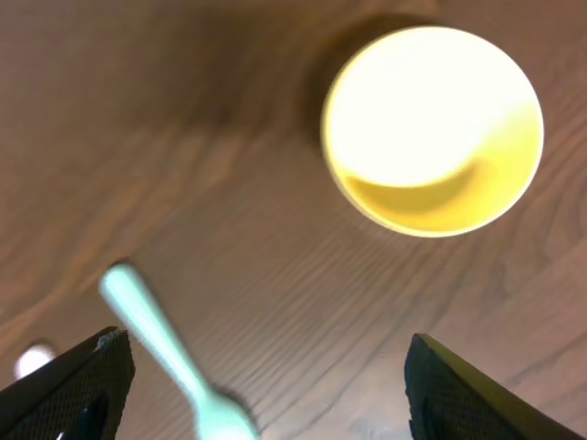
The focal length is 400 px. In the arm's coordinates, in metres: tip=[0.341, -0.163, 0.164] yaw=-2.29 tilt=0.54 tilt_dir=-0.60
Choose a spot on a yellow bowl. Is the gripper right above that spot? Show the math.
Yellow bowl: at (433, 122)
Going straight down, the gripper lands at: (281, 297)
Offset right in the image ≈ 0.101 m
Offset up in the image ≈ 0.118 m
Image right, in the arm's axes = (cos(yaw), sin(yaw)) = (cos(-2.29), sin(-2.29)) = (-0.659, -0.752)
Image up, in the arm's axes = (-sin(yaw), cos(yaw)) = (0.752, -0.659)
Move = offset right * image right + offset up * image up = 0.101 * (-0.659, -0.752) + 0.118 * (0.752, -0.659) = (0.022, -0.154) m
New position = tip + move = (0.341, -0.163) + (0.022, -0.154) = (0.363, -0.317) m
Length of the move = sqrt(0.022^2 + (-0.154)^2) = 0.156 m
Lined up (within 0.02 m)? 0.156 >= 0.02, so no
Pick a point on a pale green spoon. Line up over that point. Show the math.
Pale green spoon: at (126, 297)
Going straight down, the gripper lands at: (281, 297)
Offset right in the image ≈ -0.105 m
Offset up in the image ≈ -0.002 m
Image right, in the arm's axes = (cos(yaw), sin(yaw)) = (cos(-2.29), sin(-2.29)) = (-0.659, -0.752)
Image up, in the arm's axes = (-sin(yaw), cos(yaw)) = (0.752, -0.659)
Move = offset right * image right + offset up * image up = -0.105 * (-0.659, -0.752) + (-0.002) * (0.752, -0.659) = (0.068, 0.080) m
New position = tip + move = (0.341, -0.163) + (0.068, 0.080) = (0.409, -0.083) m
Length of the move = sqrt(0.068^2 + 0.080^2) = 0.105 m
Lined up already (within 0.02 m)? 0.105 >= 0.02, so no
